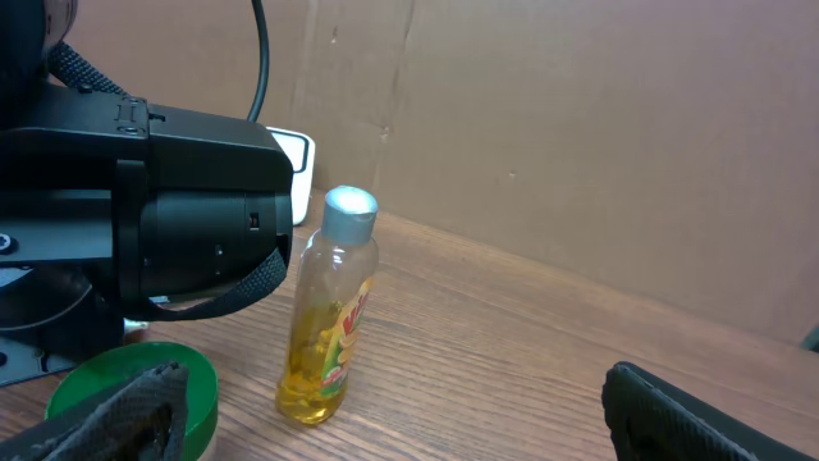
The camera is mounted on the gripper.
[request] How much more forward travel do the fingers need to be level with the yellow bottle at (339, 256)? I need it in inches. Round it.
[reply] ~6 in
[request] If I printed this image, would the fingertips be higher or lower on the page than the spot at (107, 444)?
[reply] Higher
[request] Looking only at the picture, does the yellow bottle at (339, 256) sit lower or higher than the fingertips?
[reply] Higher
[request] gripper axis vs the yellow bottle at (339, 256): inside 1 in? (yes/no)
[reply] No
